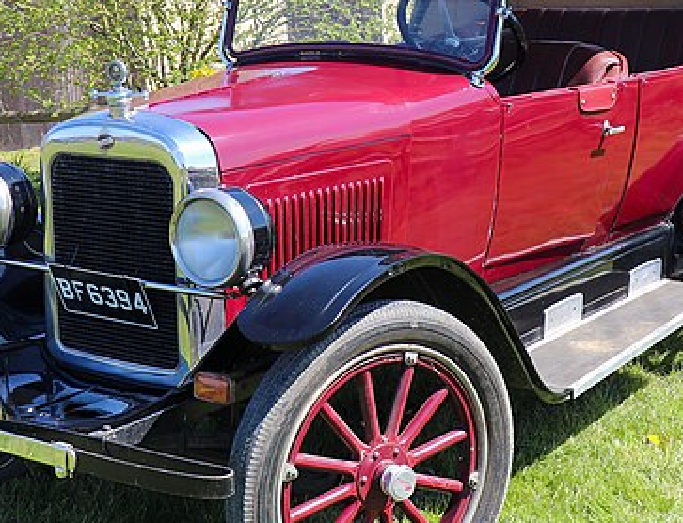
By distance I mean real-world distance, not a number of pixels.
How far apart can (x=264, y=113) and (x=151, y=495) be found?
1405 millimetres

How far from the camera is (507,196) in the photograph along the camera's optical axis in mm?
4423

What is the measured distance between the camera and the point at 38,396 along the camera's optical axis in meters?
3.75

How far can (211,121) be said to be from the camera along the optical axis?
3713mm

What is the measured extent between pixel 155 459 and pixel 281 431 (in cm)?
32

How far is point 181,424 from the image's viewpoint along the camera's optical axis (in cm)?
355

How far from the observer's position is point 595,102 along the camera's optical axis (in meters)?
4.74

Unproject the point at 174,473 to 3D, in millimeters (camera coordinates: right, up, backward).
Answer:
(-409, -517, -3035)

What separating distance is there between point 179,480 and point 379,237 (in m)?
1.23

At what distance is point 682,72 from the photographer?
5.37m

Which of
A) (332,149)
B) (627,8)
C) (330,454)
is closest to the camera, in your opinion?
(332,149)

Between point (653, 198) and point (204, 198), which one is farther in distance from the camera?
point (653, 198)

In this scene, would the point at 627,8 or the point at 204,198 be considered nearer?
the point at 204,198

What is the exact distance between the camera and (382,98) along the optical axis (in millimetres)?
4032

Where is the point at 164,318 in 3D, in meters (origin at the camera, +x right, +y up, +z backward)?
(-0.52, -0.17, -3.63)

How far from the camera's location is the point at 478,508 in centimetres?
367

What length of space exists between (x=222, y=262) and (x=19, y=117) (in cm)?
791

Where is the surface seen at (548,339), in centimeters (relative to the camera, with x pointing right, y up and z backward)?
(75, -28, -458)

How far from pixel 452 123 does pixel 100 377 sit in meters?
1.41

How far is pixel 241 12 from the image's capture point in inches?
194

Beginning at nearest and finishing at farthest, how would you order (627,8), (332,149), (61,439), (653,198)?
(61,439)
(332,149)
(653,198)
(627,8)

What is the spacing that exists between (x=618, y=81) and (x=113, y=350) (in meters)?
2.31

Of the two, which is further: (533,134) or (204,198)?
(533,134)
